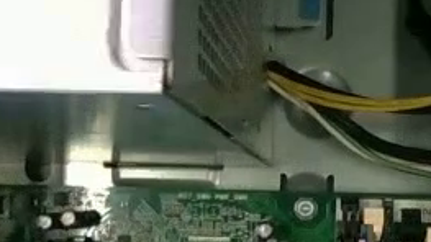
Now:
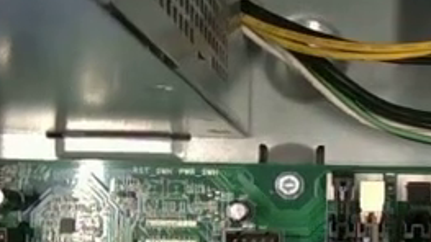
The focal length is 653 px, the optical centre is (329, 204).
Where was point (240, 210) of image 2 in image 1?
[267, 229]
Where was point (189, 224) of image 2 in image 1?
[224, 240]
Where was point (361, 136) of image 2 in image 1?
[364, 166]
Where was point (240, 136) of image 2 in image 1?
[264, 167]
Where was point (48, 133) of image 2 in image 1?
[105, 163]
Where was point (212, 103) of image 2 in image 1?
[250, 151]
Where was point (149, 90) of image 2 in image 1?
[207, 146]
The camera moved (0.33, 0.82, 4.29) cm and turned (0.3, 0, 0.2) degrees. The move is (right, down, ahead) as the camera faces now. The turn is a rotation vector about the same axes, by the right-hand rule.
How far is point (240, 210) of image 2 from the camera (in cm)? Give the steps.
Same point in image 1: (267, 229)
Lens distortion: small
With the camera's turn undone = (267, 229) rotated by (-0.3, 0, -0.2) degrees = (267, 233)
Disparity in x = 267 - 240 = 27 px
Pixels from centre = 267 - 329 = -62 px
Depth = (focal length · move right - pixels from centre · move ahead) / disparity = (653 · 0.33 - (-62) · 4.29) / 27 = (215.49 - (-265.98)) / 27 = 481.47 / 27 = 17.8 cm
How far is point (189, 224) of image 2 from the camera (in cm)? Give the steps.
Same point in image 1: (224, 240)
Lens distortion: small
With the camera's turn undone = (224, 240) rotated by (-0.3, 0, -0.2) degrees = (224, 244)
Disparity in x = 224 - 189 = 35 px
Pixels from centre = 224 - 329 = -105 px
Depth = (focal length · move right - pixels from centre · move ahead) / disparity = (653 · 0.33 - (-105) · 4.29) / 35 = (215.49 - (-450.45)) / 35 = 665.94 / 35 = 19.0 cm
